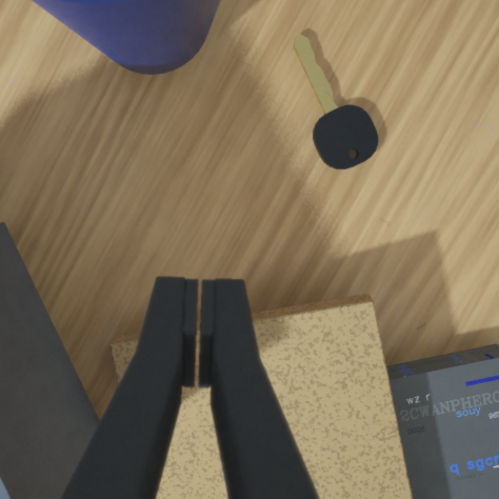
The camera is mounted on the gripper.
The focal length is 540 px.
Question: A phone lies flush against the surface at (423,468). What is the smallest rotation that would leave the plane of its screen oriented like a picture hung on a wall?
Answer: 90°

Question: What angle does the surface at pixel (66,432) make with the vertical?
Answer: 0°

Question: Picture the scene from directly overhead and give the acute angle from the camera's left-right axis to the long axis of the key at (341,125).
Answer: 65°

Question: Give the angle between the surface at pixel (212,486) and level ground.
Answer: 8°

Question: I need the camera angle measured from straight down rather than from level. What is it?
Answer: 8°

